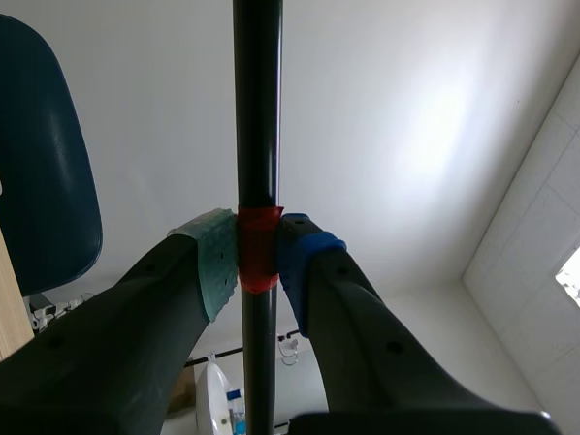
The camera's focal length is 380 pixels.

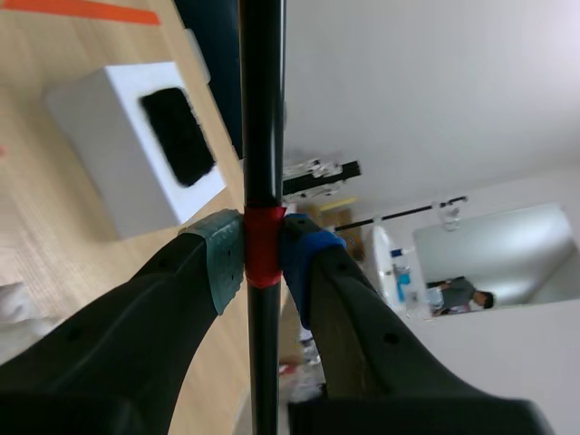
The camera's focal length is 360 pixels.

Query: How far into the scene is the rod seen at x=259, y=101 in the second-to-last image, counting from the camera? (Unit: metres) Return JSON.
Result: {"estimate_m": 0.11}
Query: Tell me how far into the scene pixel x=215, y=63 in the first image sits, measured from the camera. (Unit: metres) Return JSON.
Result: {"estimate_m": 1.28}
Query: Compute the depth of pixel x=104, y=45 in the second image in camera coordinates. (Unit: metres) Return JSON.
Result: {"estimate_m": 0.40}
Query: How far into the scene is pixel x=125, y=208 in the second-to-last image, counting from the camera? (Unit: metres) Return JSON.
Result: {"estimate_m": 1.62}
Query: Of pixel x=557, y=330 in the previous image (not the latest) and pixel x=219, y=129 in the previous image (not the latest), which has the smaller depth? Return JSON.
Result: {"estimate": "pixel x=219, y=129 in the previous image (not the latest)"}
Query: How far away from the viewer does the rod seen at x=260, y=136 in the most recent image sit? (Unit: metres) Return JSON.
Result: {"estimate_m": 0.11}
